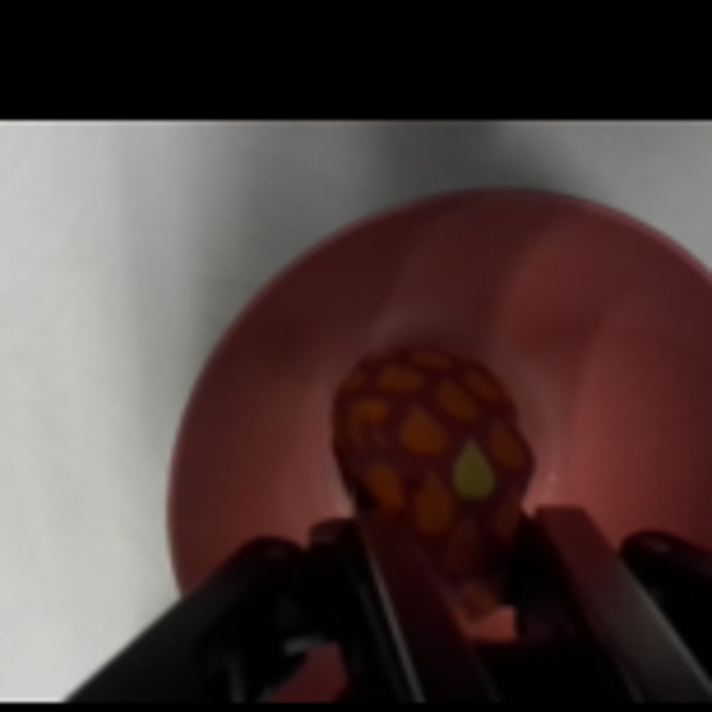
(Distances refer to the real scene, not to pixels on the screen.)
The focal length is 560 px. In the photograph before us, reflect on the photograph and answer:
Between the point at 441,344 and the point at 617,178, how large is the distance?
3.35 inches

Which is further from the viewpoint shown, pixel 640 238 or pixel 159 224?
pixel 159 224

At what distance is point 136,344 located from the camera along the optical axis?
20.0 cm

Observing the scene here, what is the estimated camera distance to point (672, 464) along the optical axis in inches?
7.52

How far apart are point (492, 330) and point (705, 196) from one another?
0.090 m

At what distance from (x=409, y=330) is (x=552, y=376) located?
0.184 ft

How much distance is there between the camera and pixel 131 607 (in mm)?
206

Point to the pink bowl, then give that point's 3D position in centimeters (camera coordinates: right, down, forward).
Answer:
(594, 335), at (8.1, -0.7, 19.9)

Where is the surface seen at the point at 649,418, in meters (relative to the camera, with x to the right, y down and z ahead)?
(0.099, 0.022, 0.195)

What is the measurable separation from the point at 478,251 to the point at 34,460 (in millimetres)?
174

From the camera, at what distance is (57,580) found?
0.202m

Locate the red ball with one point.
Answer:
(432, 460)

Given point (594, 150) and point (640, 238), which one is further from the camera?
point (594, 150)

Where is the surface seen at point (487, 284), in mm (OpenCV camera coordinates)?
(44, -24, 198)

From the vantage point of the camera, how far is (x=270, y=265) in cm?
20.3

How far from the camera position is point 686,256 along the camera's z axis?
0.160m

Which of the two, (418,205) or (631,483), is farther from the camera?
(631,483)

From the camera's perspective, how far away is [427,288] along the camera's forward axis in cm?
19.8

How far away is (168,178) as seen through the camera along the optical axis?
0.198 metres
